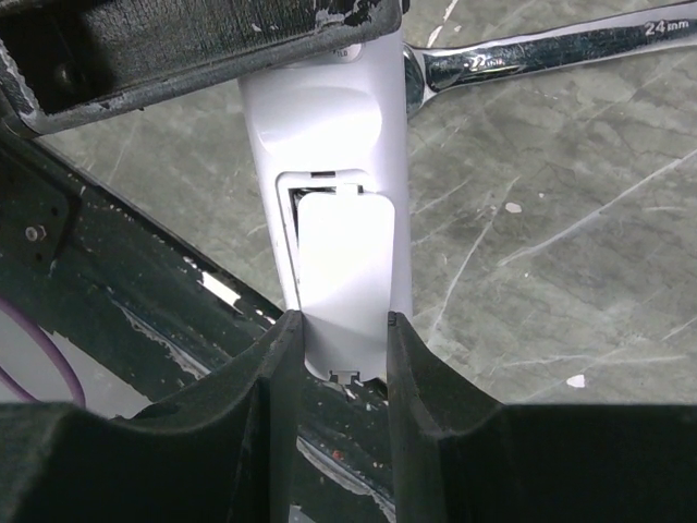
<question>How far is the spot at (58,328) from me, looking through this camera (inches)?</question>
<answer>14.4in</answer>
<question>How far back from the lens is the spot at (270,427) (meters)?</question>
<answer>0.084m</answer>
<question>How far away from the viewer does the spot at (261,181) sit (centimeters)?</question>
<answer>13.7cm</answer>
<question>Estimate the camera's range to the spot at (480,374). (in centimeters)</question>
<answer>28.1cm</answer>
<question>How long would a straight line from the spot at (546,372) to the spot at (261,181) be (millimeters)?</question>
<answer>211mm</answer>
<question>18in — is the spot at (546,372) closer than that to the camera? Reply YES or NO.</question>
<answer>YES</answer>
